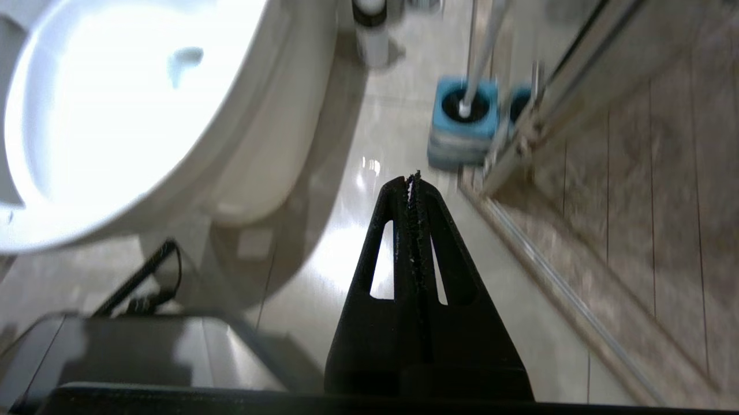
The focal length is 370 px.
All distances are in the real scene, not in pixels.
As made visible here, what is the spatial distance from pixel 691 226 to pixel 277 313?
2.383 feet

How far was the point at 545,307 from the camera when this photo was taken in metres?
0.618

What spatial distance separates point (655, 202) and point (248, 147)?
670 mm

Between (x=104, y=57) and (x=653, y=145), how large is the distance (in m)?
0.885

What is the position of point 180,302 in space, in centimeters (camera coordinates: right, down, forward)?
(-35.6, 17.9, 70.0)

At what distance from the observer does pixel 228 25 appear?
1.166ft

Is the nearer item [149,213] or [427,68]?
[149,213]

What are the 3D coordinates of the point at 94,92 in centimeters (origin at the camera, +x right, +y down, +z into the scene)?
(-36.9, -15.5, 49.6)

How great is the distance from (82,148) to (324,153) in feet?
1.266

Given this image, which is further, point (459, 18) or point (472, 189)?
point (459, 18)

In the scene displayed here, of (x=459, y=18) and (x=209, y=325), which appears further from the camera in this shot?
(x=459, y=18)

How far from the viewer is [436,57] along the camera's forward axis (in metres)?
0.764

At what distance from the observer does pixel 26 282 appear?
756 mm

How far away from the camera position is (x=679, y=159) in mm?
641

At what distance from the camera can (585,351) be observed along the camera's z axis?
590mm

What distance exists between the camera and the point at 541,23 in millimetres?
724

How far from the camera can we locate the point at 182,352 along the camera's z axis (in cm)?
43.6

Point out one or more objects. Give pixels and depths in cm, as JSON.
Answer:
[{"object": "brush holder", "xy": [466, 123], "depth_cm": 56.2}, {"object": "metal rail", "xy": [542, 104], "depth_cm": 37.4}]
